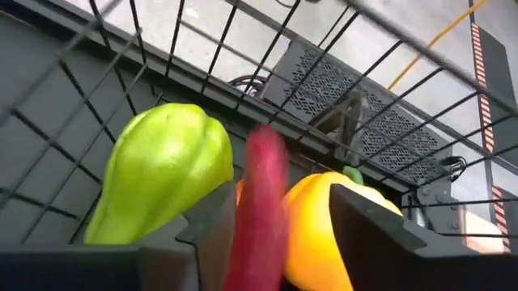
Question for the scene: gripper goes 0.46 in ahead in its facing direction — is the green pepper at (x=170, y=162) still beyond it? Yep.
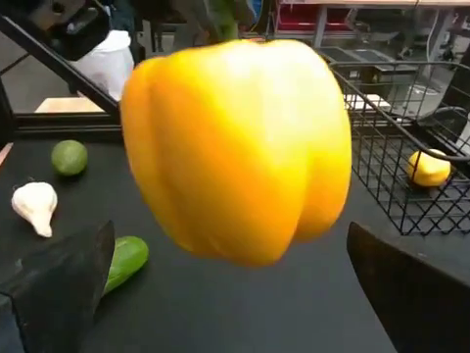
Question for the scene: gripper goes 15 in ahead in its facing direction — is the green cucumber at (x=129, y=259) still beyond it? Nope.
